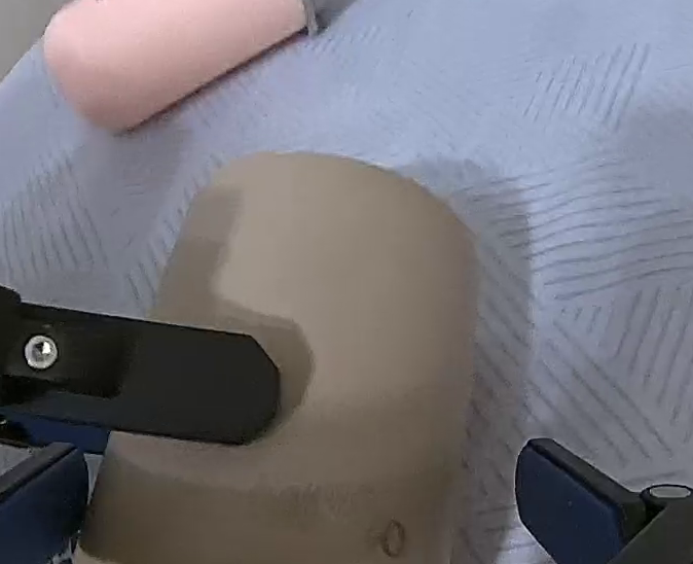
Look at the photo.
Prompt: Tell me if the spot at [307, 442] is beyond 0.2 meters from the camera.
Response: no

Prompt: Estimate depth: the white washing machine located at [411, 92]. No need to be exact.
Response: This photo doesn't show any white washing machine.

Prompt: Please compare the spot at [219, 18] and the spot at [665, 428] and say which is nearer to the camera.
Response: the spot at [665, 428]

